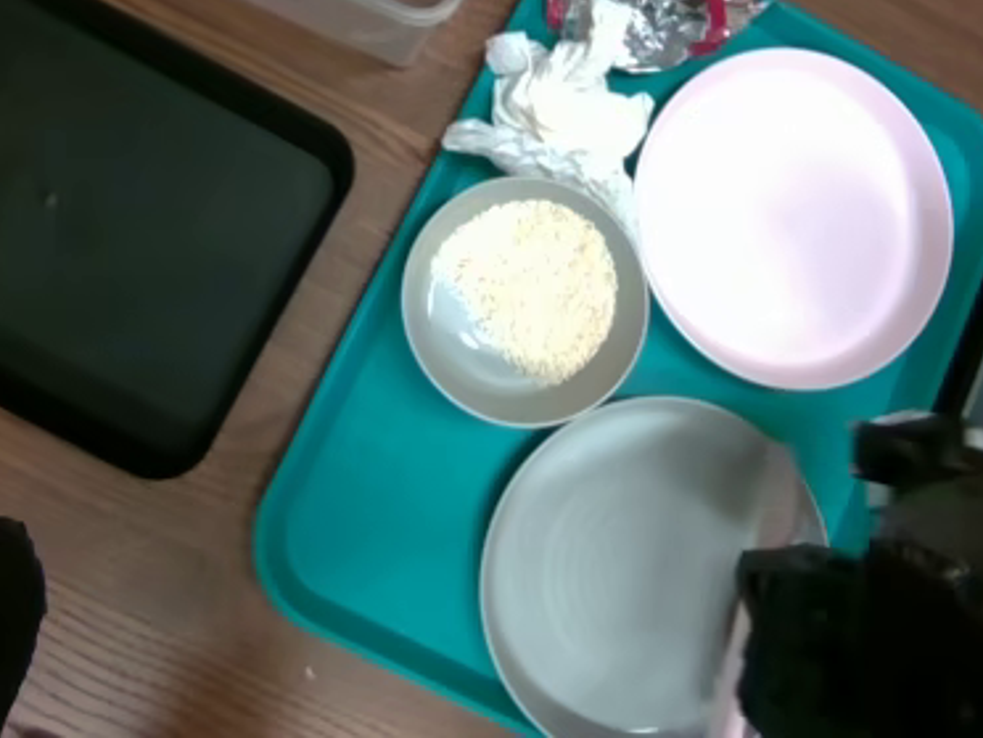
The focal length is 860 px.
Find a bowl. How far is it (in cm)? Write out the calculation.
Position in the image: (484, 384)
Opposite edges: (436, 214), (611, 390)
Apparent span = √((611 - 436)² + (390 - 214)²) = 248 px
Actual span ≈ 12.3 cm
Distance from the camera = focal length · actual span / apparent span = 860 · 12.3 / 248 = 42.7 cm
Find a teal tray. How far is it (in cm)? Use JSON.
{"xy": [397, 469], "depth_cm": 44.0}
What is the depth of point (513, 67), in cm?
43.9
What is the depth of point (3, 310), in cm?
42.2
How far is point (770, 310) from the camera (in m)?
0.471
